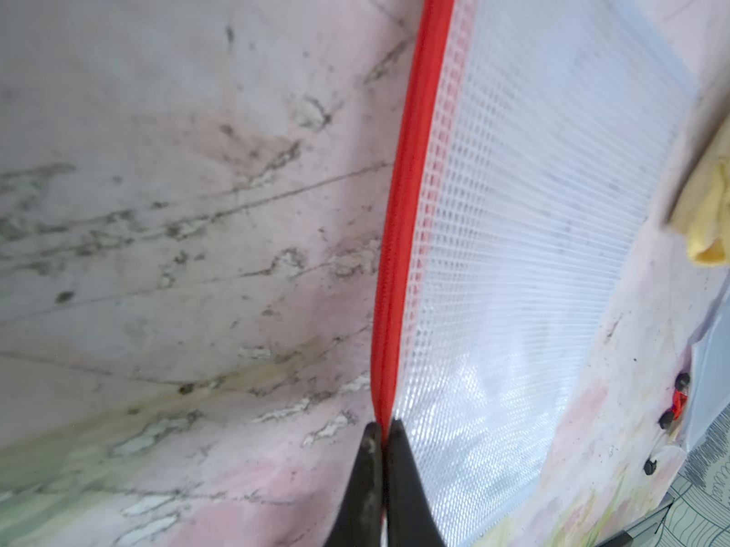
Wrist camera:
**Question:** How far does the camera sit from pixel (x=401, y=289)?
**Answer:** 90 mm.

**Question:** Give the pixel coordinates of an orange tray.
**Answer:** Not in this picture.

**Question:** Can you estimate how far pixel (x=470, y=124) is from the document bag @ (x=511, y=236)?
**Answer:** 40 mm.

